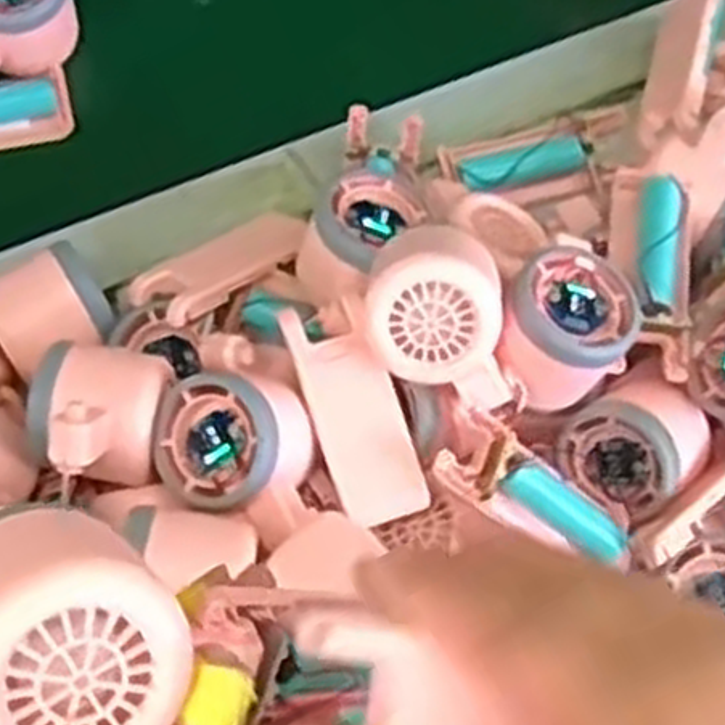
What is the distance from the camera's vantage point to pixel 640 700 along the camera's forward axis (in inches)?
11.06

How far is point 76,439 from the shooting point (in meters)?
0.495

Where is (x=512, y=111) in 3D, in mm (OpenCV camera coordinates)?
(83, -140, 708)

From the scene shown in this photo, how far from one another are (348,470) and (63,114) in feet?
0.866

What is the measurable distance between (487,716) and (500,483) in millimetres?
238

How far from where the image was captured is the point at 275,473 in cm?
53.6

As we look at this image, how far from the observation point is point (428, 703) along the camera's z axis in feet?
0.981

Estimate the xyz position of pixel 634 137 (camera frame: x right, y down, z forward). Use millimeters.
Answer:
(142, -117, 663)

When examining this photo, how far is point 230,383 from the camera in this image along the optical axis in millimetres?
513

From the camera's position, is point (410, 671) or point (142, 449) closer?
point (410, 671)

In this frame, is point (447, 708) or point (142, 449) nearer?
point (447, 708)

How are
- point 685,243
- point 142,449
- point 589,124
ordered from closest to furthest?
point 142,449 < point 685,243 < point 589,124

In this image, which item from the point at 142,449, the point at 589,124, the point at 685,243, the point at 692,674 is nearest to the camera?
the point at 692,674

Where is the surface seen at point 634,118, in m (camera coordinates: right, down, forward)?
(0.142, -0.127, 0.665)

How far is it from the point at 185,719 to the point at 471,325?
253 millimetres

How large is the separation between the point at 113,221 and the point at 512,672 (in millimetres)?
423

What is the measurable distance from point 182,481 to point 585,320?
0.189 meters

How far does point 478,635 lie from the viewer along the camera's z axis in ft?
0.973

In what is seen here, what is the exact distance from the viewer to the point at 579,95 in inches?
27.98

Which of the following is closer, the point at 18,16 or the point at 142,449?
the point at 142,449

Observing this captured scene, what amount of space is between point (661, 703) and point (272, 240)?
377mm

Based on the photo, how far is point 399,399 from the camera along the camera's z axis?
21.42 inches

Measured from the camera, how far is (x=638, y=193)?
600 millimetres
